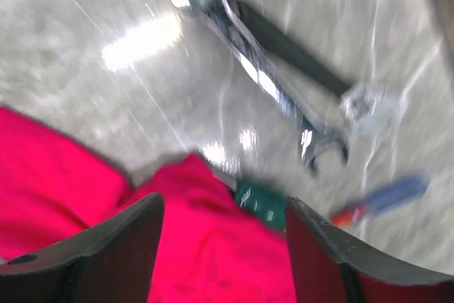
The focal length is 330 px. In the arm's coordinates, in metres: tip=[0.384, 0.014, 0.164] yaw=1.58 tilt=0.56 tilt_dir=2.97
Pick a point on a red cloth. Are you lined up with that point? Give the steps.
Red cloth: pixel (40, 188)
Spot straight below the gripper: (213, 128)
Error right in the image ~ -0.150 m
Error up in the image ~ -0.048 m
Image right, in the arm's axes = (cos(yaw), sin(yaw)) = (cos(1.58), sin(1.58)) = (-0.009, 1.000)
Image up, in the arm's axes = (-sin(yaw), cos(yaw)) = (-1.000, -0.009)
Move = error right * image right + error up * image up = -0.150 * (-0.009, 1.000) + (-0.048) * (-1.000, -0.009) = (0.049, -0.150) m
Goal = tip + move = (0.384, 0.014) + (0.049, -0.150) = (0.433, -0.136) m
Length of the move = sqrt(0.049**2 + (-0.150)**2) = 0.158 m
Lined up (within 0.02 m)? 0.158 >= 0.02, so no
